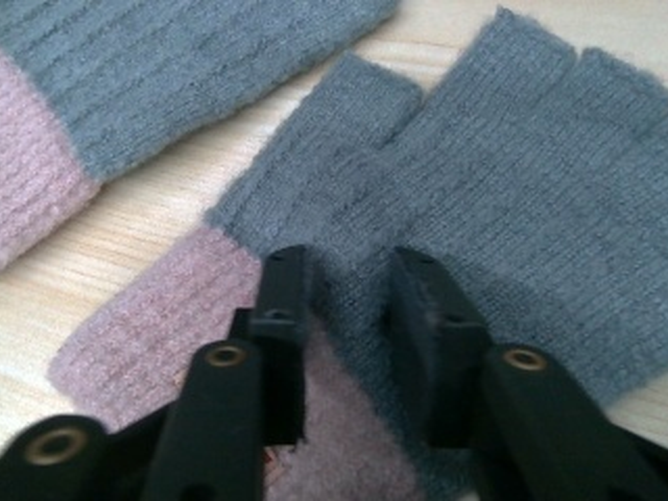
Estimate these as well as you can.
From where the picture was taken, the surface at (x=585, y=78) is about 10 cm away.
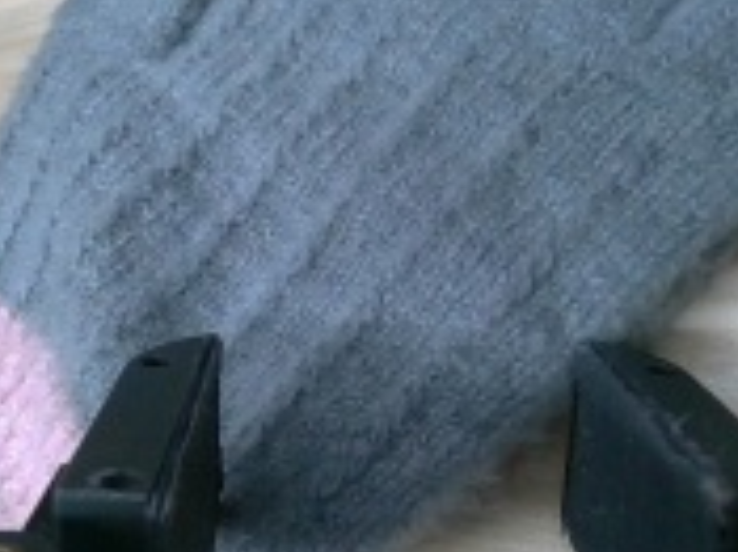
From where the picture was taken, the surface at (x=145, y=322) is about 12 cm away.
